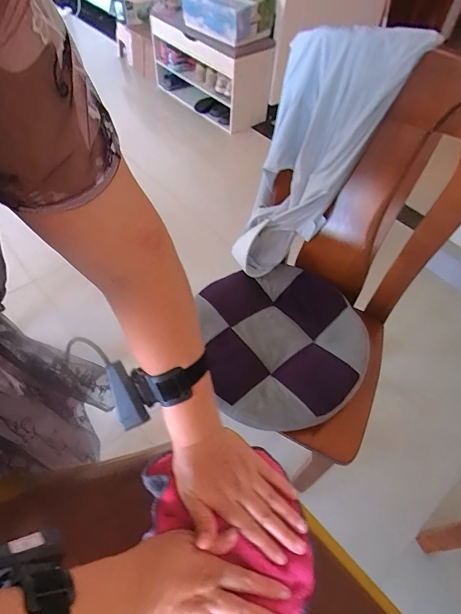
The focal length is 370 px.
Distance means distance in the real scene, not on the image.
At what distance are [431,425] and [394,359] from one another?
23.2 cm

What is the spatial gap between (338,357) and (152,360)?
1.909 ft

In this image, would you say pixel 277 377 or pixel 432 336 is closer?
pixel 277 377

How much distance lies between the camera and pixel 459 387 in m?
1.25

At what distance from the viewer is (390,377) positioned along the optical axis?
3.982 ft

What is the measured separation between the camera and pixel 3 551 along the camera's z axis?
294mm

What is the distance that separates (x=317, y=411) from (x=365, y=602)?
41.5cm

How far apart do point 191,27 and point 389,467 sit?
2371 mm

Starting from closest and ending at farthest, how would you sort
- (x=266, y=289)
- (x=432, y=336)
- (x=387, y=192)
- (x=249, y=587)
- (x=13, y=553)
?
(x=13, y=553)
(x=249, y=587)
(x=387, y=192)
(x=266, y=289)
(x=432, y=336)

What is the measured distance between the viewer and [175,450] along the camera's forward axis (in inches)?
15.25

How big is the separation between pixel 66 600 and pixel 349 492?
92.2cm

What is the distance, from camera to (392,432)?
114.4 centimetres

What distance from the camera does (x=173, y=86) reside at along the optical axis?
2.49m

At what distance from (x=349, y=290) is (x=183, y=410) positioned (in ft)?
2.30

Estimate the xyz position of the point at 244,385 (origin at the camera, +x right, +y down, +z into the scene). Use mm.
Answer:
(29, 170, 789)

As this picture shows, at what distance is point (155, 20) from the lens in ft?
7.75

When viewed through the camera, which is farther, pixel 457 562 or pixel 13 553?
pixel 457 562

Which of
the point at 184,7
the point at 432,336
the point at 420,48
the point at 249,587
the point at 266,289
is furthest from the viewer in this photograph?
the point at 184,7

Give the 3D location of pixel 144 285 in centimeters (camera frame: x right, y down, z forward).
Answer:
(-7.3, -1.8, 31.7)

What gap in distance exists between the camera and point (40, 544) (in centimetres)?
30.5

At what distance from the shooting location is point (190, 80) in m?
2.37

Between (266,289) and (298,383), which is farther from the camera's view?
(266,289)

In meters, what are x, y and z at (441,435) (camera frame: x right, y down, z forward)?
(0.671, 0.411, 1.167)
